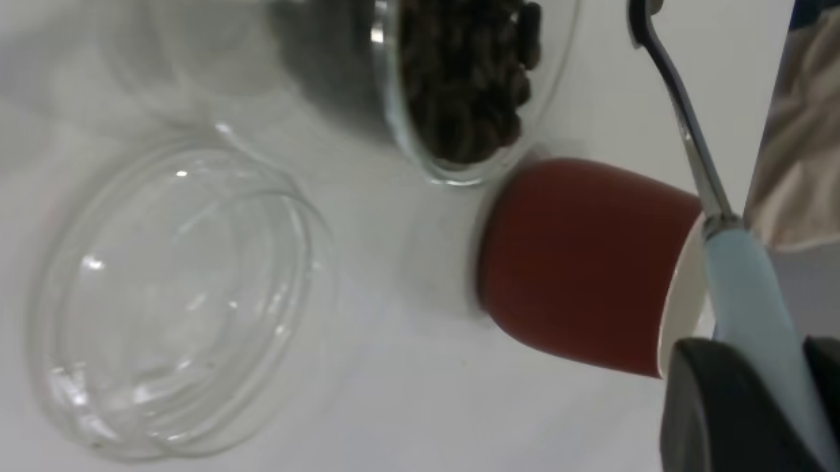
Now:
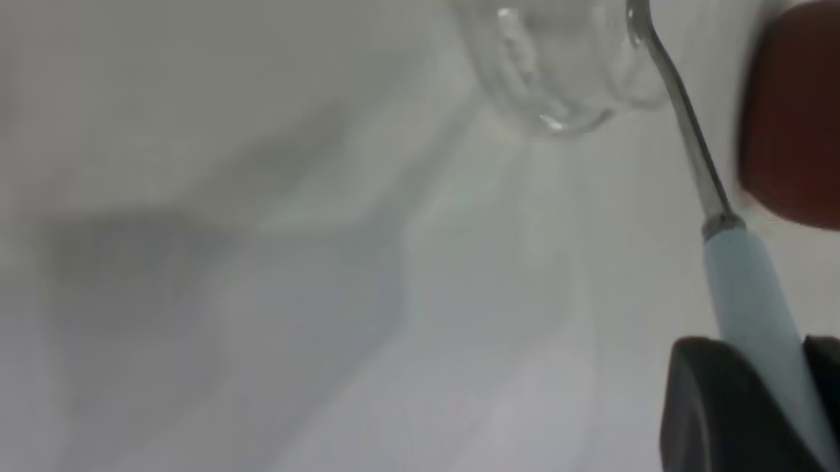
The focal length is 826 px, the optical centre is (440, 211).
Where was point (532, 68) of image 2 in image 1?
[160, 408]
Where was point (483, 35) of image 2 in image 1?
[92, 422]
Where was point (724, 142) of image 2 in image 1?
[447, 308]
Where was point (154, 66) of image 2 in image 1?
out of view
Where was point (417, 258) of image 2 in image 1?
out of view
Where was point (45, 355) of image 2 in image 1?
out of view
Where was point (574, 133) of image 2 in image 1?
[227, 417]
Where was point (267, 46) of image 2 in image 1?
out of view
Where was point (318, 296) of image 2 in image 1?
out of view
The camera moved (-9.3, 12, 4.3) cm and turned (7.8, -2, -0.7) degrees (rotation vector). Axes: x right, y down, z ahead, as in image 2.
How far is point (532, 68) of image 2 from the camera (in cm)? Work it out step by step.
In image 1: (160, 408)
Lens distortion: small
Without the rotation = (160, 408) rotated by (-7.8, 2, 0.7) degrees = (177, 525)
Shift in y = 525 − 68 = 457 px
Pixels from centre = 525 − 211 = 314 px
Depth = (focal length × move down − pixels from centre × move ahead) ÷ shift = (826 × 12 − 314 × 4.3) ÷ 457 = (9912 − 1350.2) ÷ 457 = 8561.8 ÷ 457 = 18.7 cm
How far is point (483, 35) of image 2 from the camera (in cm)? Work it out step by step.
In image 1: (92, 422)
Lens distortion: small
Without the rotation = (92, 422) rotated by (-7.8, 2, 0.7) degrees = (107, 539)
Shift in y = 539 − 35 = 504 px
Pixels from centre = 539 − 211 = 328 px
Depth = (focal length × move down − pixels from centre × move ahead) ÷ shift = (826 × 12 − 328 × 4.3) ÷ 504 = (9912 − 1410.4) ÷ 504 = 8501.6 ÷ 504 = 16.9 cm
